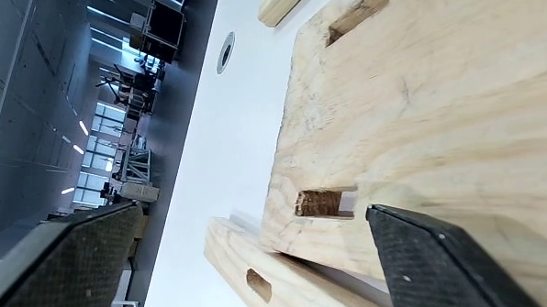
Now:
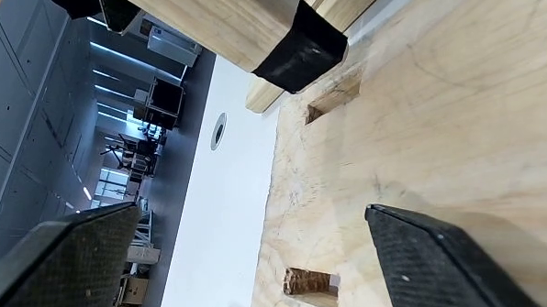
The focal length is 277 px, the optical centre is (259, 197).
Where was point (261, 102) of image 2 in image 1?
[275, 12]
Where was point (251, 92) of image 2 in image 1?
[264, 1]
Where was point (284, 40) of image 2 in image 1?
out of view
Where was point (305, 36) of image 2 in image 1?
moved
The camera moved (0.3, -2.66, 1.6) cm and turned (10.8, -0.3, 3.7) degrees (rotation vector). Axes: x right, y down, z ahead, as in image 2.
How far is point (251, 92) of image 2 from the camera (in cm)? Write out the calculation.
In image 1: (264, 1)
Lens distortion: small
Without the rotation = (264, 1) rotated by (-10.8, 0.3, -3.7) degrees = (255, 71)
Parallax in y = 71 - 92 = -21 px
Pixels from centre = 71 - 197 = -126 px
Depth = (focal length * move down - pixels from centre * move ahead) / parallax = (277 * (-2.66) - (-126) * 1.6) / (-21) = (-736.82 - (-201.6)) / (-21) = -535.22 / (-21) = 25.5 cm
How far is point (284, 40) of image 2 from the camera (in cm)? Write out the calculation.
In image 1: out of view, so can't triangulate
Depth by eye: about 11.1 cm
